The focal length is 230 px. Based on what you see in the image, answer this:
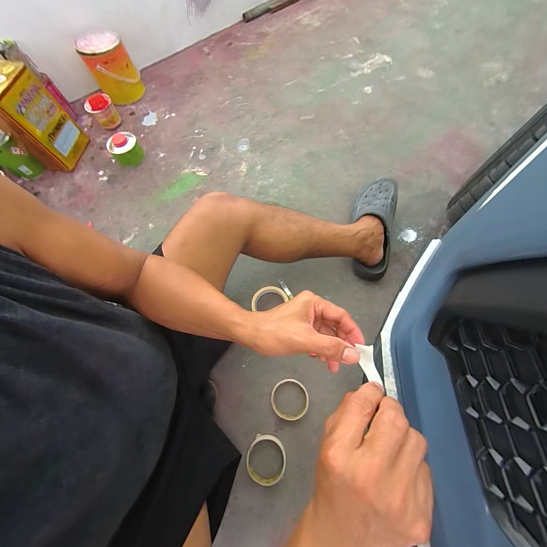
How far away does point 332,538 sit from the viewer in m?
0.192

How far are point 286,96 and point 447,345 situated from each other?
99.3 cm

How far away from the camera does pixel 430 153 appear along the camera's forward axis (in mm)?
785

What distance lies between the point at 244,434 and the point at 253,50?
142.6 centimetres

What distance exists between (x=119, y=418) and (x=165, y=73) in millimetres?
1301

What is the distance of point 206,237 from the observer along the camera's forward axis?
1.433 feet

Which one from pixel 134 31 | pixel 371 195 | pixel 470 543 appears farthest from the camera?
pixel 134 31

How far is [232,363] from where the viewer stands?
0.592 meters

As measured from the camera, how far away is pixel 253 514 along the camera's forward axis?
0.483 meters

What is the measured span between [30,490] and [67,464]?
28 mm

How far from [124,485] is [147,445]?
0.048m

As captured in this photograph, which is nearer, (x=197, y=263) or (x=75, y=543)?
(x=75, y=543)

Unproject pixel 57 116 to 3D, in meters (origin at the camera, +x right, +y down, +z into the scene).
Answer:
(-0.710, -0.516, 0.771)

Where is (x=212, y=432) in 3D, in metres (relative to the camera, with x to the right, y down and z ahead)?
(-0.124, 0.324, 0.478)

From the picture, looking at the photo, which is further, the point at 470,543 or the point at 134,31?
the point at 134,31

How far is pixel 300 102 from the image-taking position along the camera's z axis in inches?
34.83

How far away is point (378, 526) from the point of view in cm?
17.0

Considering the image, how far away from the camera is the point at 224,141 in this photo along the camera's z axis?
85.1 centimetres

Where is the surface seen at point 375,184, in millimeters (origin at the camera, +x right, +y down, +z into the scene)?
(280, -244, 644)

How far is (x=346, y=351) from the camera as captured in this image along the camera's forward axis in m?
0.239

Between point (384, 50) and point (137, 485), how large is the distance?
4.905 feet

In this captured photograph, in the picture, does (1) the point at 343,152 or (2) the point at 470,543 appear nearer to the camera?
(2) the point at 470,543

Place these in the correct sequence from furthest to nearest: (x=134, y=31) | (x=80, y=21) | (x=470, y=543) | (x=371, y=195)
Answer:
(x=134, y=31) > (x=80, y=21) > (x=371, y=195) > (x=470, y=543)
